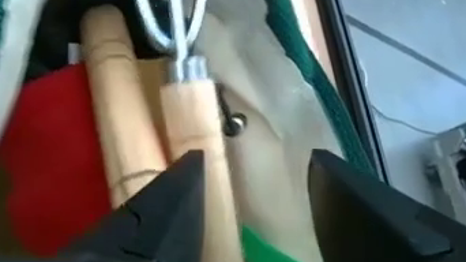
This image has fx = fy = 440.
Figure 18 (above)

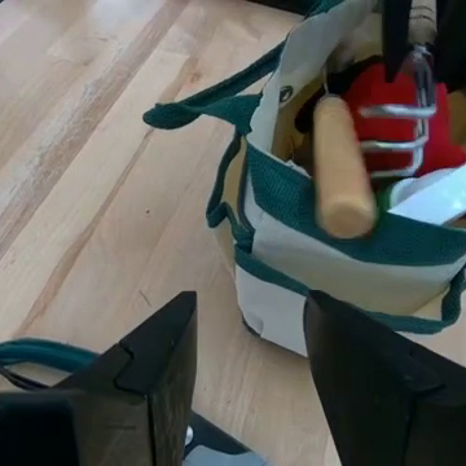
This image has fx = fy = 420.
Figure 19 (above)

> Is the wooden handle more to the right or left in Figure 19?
Right.
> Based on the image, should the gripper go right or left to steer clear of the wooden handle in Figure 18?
Right.
